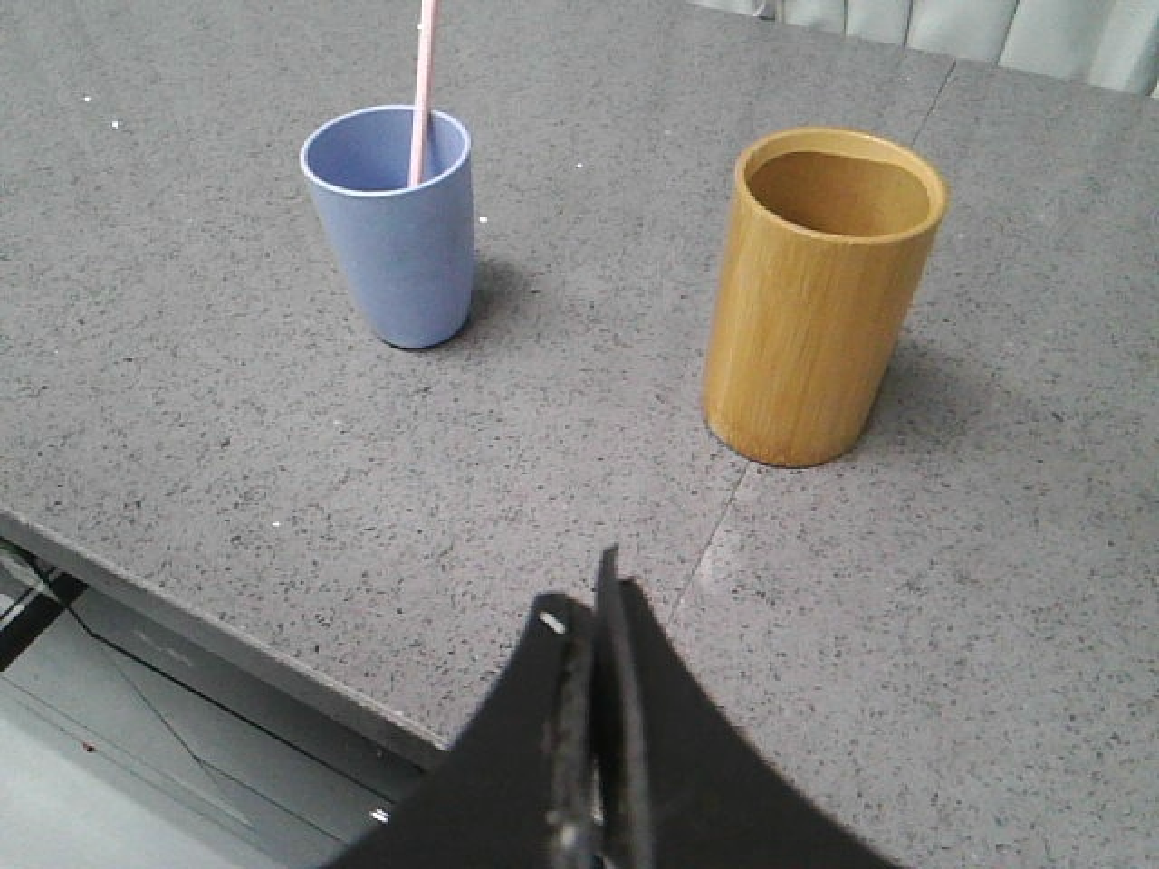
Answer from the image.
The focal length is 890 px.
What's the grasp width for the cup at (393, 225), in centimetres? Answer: 7.1 cm.
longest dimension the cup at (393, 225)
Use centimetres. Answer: 11.8 cm.
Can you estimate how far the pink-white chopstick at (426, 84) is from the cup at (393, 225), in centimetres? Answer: 7.9 cm.
